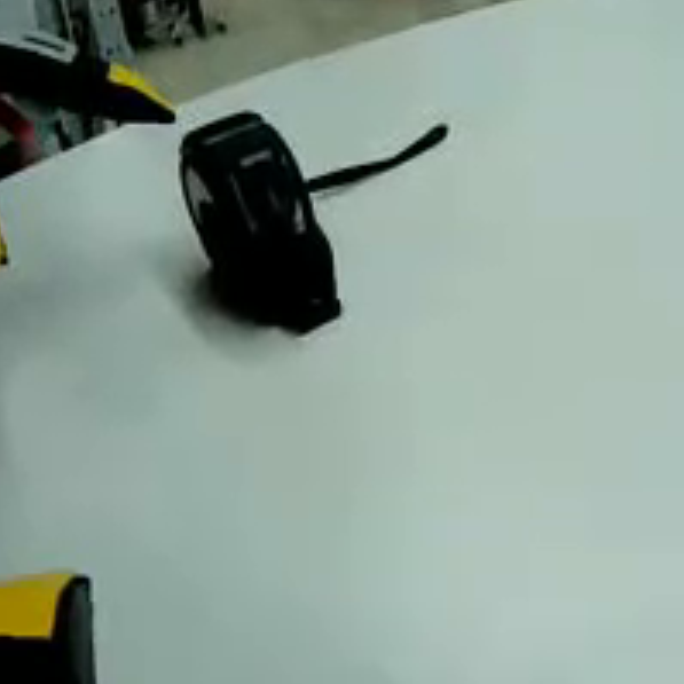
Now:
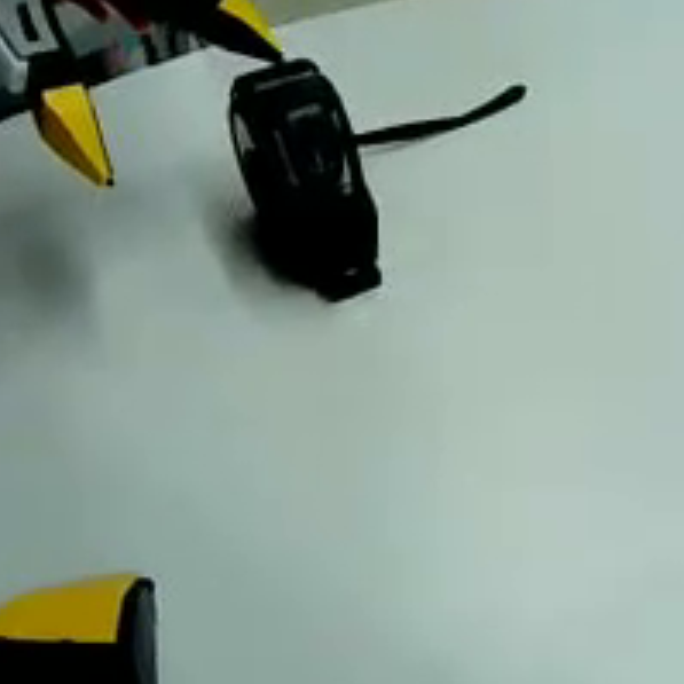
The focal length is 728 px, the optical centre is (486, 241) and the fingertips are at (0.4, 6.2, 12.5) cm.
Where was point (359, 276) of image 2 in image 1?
[323, 306]
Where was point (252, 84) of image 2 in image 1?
[201, 139]
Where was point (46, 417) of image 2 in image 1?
[35, 474]
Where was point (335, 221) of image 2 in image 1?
[291, 261]
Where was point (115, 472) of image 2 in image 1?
[112, 516]
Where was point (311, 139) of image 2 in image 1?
[264, 182]
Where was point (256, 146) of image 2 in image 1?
[211, 196]
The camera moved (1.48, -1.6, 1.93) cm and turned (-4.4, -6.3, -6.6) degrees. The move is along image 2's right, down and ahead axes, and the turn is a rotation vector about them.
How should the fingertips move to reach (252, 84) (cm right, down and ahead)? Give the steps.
Same point in image 1: (201, 139)
Lens distortion: too large to triangulate
Depth by eye ≈ 31.3 cm
Right of the camera ≈ -10.6 cm
Down from the camera ≈ -7.2 cm
From the fingertips = (right, down, depth) - fingertips = (-10.6, -7.2, 31.3) - (0.4, 6.2, 12.5) = (-11.0, -13.4, 18.8) cm
Between the fingers? no
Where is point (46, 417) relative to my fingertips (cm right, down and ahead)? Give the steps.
Same point in image 1: (35, 474)
Lens distortion: too large to triangulate
Depth by eye ≈ 25.6 cm
Right of the camera ≈ -18.3 cm
Down from the camera ≈ 7.3 cm
From the fingertips = (right, down, depth) - fingertips = (-18.3, 7.3, 25.6) - (0.4, 6.2, 12.5) = (-18.7, 1.1, 13.1) cm
Between the fingers? no
